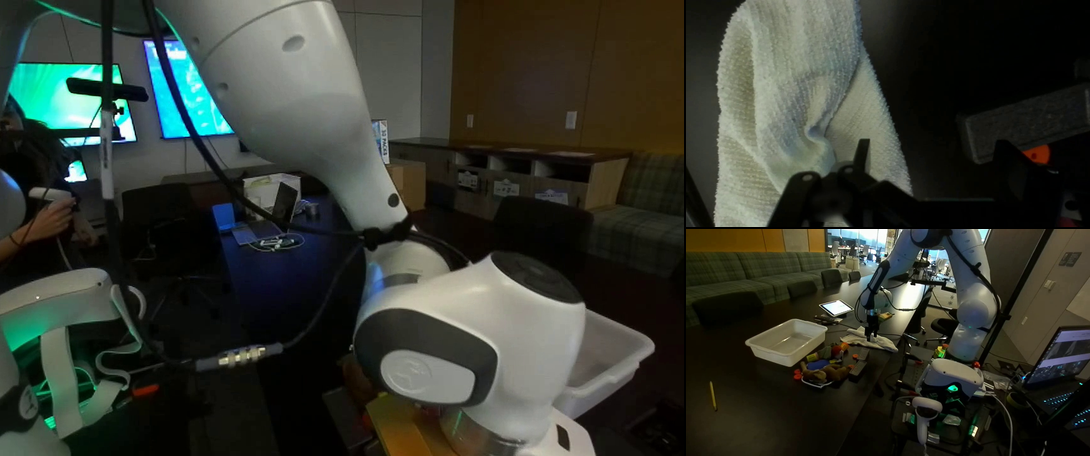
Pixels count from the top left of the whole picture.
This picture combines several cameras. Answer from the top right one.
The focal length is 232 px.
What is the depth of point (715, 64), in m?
0.203
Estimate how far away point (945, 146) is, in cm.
24.0
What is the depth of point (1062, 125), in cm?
22.1
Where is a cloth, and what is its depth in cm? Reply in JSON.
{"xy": [796, 95], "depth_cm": 17.8}
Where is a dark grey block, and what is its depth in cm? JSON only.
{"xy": [1026, 121], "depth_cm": 21.7}
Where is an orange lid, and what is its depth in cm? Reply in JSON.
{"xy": [1037, 153], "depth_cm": 24.4}
